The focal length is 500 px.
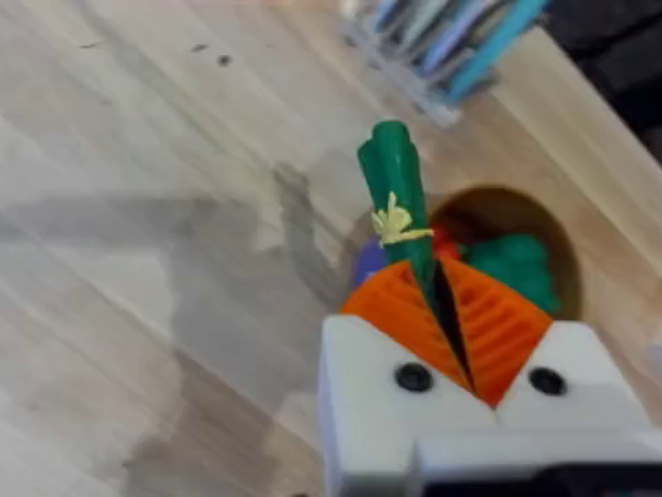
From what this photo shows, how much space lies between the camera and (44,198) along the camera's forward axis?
0.306 m

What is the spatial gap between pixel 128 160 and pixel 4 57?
9.5cm

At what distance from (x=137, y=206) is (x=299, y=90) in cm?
14.6

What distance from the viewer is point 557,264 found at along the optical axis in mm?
343

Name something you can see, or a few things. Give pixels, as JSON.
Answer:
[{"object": "dark green vegetable", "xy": [393, 171]}]

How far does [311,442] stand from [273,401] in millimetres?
42

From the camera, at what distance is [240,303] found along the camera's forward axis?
34.9 cm

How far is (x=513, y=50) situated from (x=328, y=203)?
0.748 feet

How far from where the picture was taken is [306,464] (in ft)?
1.180

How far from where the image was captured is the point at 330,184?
38.0 cm

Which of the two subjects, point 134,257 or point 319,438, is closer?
point 134,257

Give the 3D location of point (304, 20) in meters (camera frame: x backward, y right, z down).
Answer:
(-0.380, -0.020, -0.172)

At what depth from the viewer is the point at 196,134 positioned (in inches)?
13.55

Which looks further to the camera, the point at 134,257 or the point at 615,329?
the point at 615,329

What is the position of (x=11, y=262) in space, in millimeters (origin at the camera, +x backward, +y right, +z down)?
(-297, -195, 9)

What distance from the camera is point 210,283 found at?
0.341 meters

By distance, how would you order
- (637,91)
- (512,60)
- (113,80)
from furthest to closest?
(637,91) > (512,60) > (113,80)

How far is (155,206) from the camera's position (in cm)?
33.1
